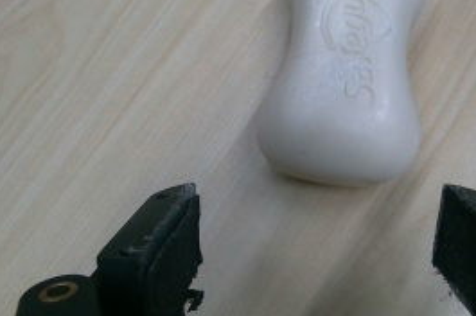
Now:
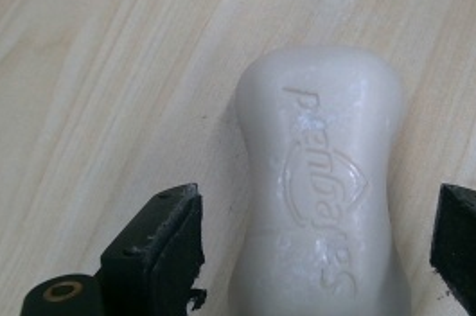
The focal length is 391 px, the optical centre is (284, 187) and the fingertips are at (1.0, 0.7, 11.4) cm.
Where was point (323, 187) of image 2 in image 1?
[354, 24]
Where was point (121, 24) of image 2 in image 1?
out of view
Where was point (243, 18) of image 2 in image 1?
out of view
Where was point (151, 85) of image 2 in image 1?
out of view
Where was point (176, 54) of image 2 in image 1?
out of view
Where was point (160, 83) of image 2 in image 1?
out of view
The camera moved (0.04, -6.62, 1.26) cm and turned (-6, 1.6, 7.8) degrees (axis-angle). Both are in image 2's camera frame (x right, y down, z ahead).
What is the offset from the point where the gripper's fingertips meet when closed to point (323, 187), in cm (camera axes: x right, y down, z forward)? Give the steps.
Match in image 1: (354, 24)
Lens distortion: small
Corrected for the turn = (354, 24) rotated by (6, -1.6, -7.8) degrees = (319, -33)
Disparity in y = -33 - 187 = -220 px
Pixels from centre = -33 - 187 = -220 px
Depth = (focal length * move down - pixels from centre * move ahead) / disparity = (391 * (-6.62) - (-220) * 1.26) / (-220) = (-2588.42 - (-277.2)) / (-220) = -2311.22 / (-220) = 10.5 cm
Right of the camera = (x - centre x) * depth / focal length = (323 - 284) * 10.5 / 391 = 1.0 cm
Down from the camera = (y - centre y) * depth / focal length = (187 - 187) * 10.5 / 391 = 0.0 cm
From the fingertips = (right, down, depth) - fingertips = (1.0, 0.0, 10.5) - (1.0, 0.7, 11.4) = (0.0, -0.7, -0.9) cm
If I closed now, would that point be between the fingertips? yes
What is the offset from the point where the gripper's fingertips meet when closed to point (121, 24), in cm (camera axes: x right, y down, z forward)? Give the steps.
Match in image 1: out of view, so can't triangulate
Estimated depth: about 15.2 cm
Right of the camera = (x - centre x) * depth / focal length = (121 - 284) * 15.2 / 391 = -6.3 cm
Down from the camera = (y - centre y) * depth / focal length = (24 - 187) * 15.2 / 391 = -6.3 cm
From the fingertips = (right, down, depth) - fingertips = (-6.3, -6.3, 15.2) - (1.0, 0.7, 11.4) = (-7.3, -7.0, 3.8) cm
If I closed now, would that point be between the fingertips? no
